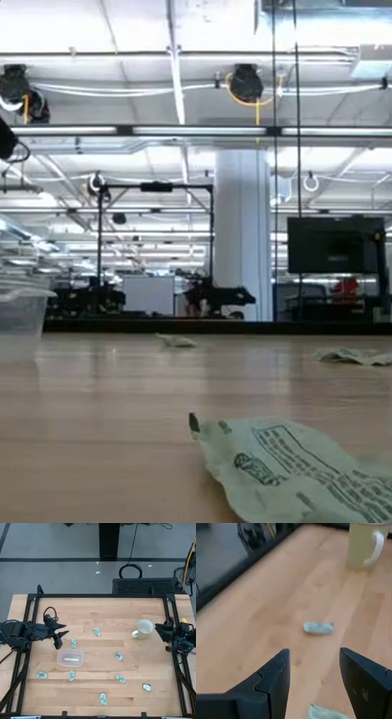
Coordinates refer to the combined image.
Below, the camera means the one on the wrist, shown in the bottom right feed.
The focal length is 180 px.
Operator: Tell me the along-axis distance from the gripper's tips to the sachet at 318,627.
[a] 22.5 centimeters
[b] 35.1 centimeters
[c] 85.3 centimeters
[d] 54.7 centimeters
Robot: a
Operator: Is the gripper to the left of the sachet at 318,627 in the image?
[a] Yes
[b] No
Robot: a
